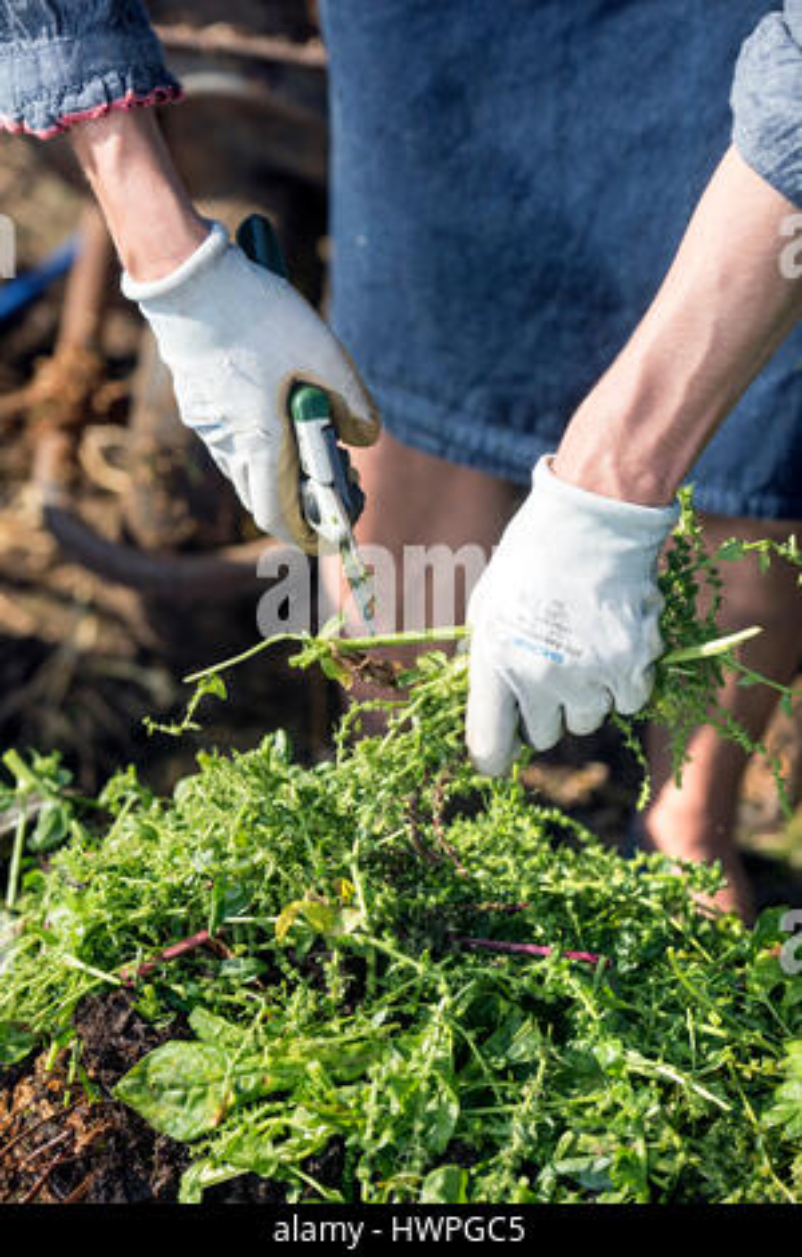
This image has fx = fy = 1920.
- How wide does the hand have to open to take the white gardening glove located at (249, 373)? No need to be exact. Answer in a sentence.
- It's about 8 cm across.
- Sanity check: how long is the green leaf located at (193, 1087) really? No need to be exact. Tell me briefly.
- close to 7 cm
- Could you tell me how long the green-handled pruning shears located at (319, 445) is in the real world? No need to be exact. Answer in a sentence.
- I'd guess 20 cm.
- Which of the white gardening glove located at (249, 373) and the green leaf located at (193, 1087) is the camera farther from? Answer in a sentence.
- I'd go with the white gardening glove.
